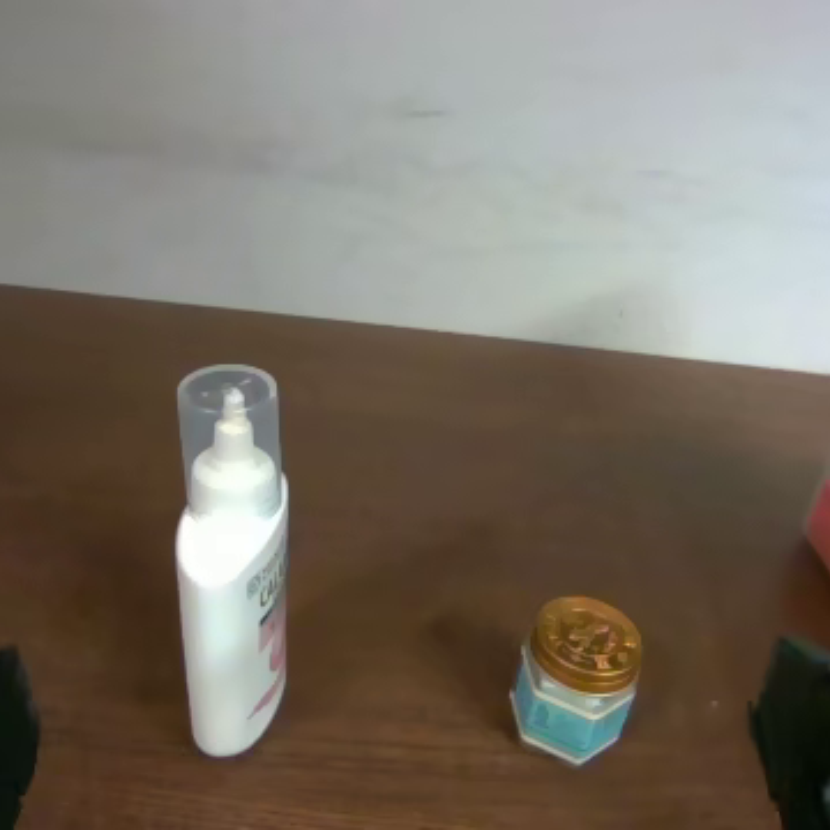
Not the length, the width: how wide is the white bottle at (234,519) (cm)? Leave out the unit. 3.5
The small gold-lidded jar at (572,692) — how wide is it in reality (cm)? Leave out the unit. 4.1
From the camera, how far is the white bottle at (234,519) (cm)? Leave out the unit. 22.6
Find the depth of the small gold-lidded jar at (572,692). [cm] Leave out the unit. 26.3
